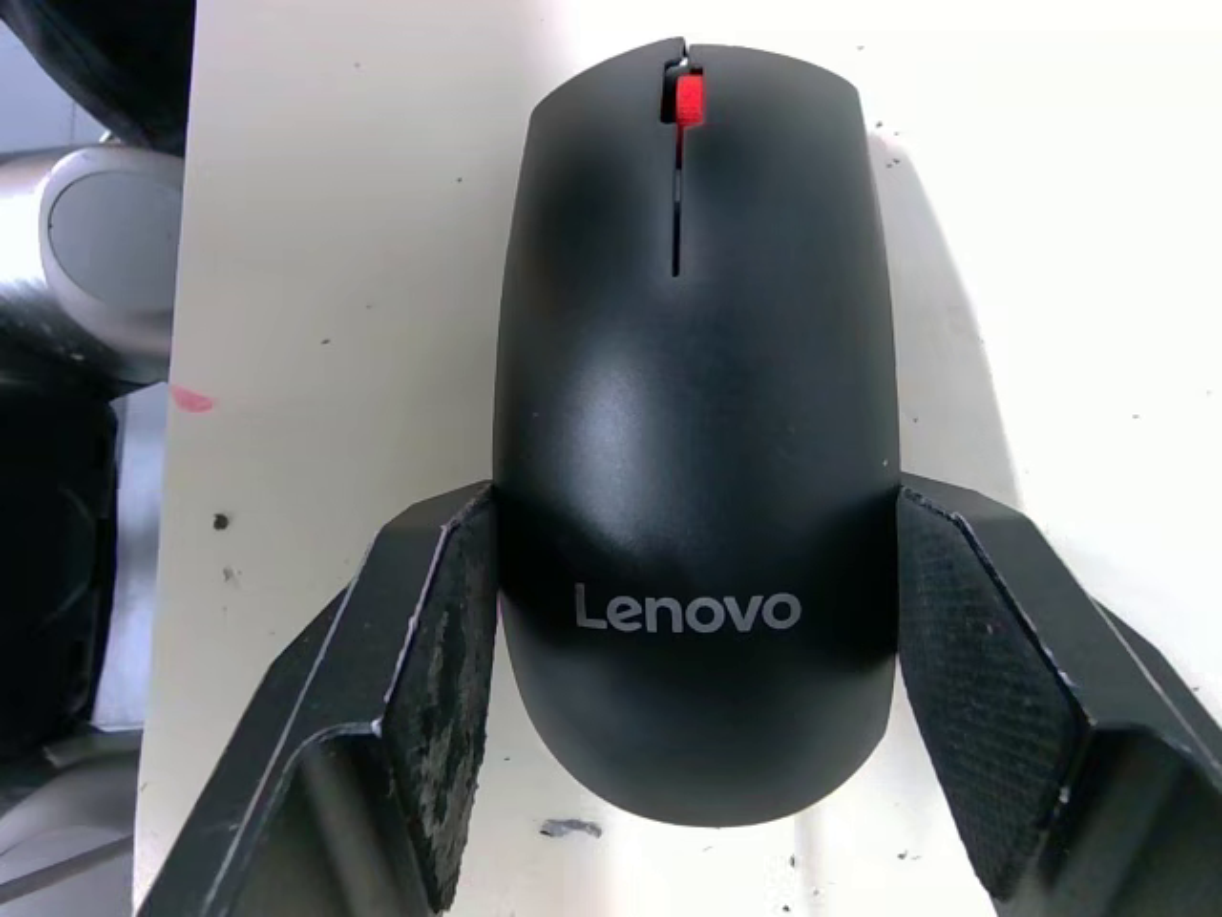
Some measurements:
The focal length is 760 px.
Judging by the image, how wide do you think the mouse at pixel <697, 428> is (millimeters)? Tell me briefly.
About 52 mm across.
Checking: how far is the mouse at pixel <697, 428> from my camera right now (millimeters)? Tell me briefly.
Roughly 86 mm from the viewpoint.
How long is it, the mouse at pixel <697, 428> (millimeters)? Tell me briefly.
Around 102 mm long.
